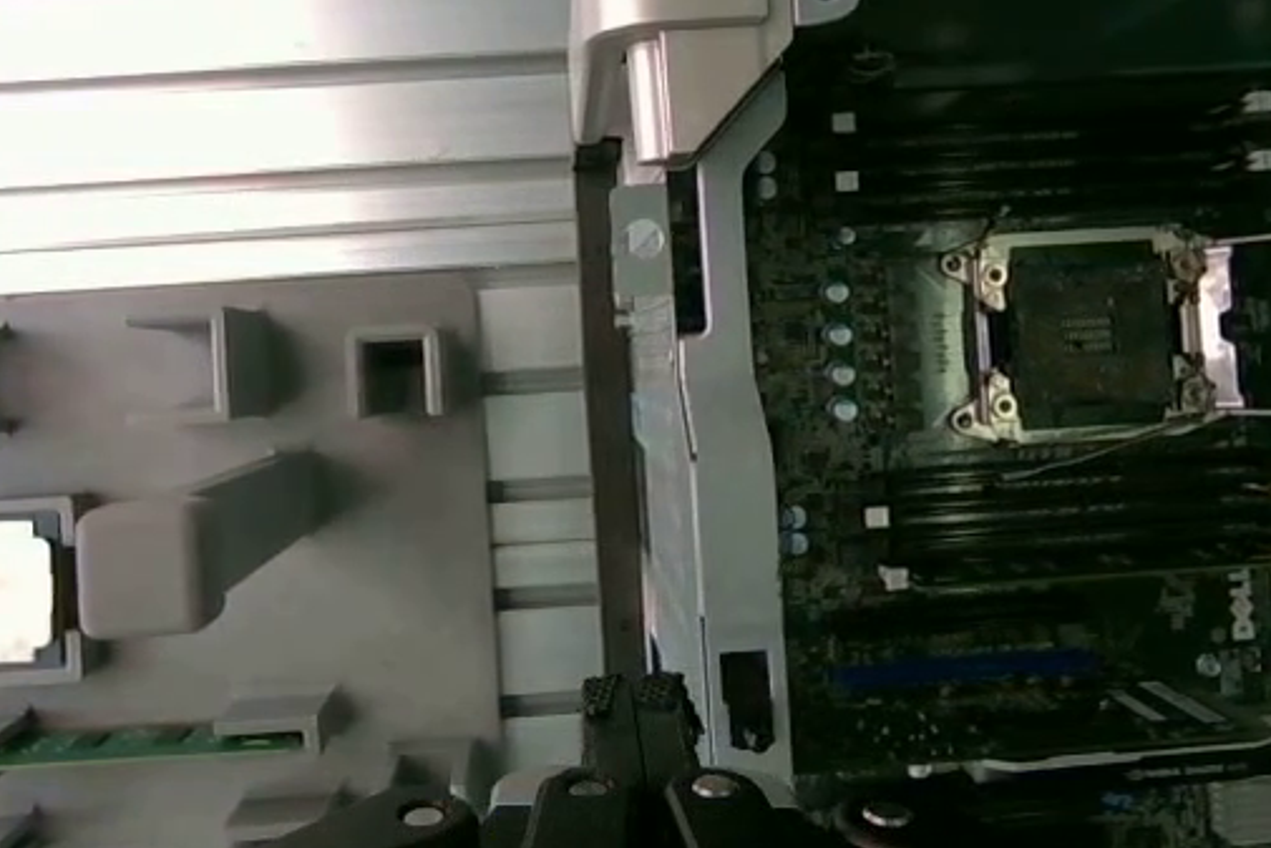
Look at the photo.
The cpu socket at pixel column 1093, row 325 is roughly 8.8 cm across.
From the viewpoint of this photo, the cpu socket at pixel column 1093, row 325 is 35.3 cm away.
